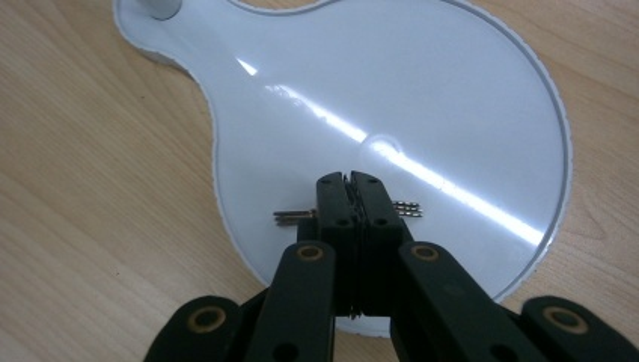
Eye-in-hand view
What's the depth of the dish at pixel 422,91 in this frame? A rough figure will do. Write numbers in words.
Answer: one hundred sixty-one millimetres
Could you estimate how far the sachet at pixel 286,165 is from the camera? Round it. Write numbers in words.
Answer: not in frame
Depth ordering question: point 499,184 in front of point 140,125 relative to the camera? Answer yes or no.
Answer: yes
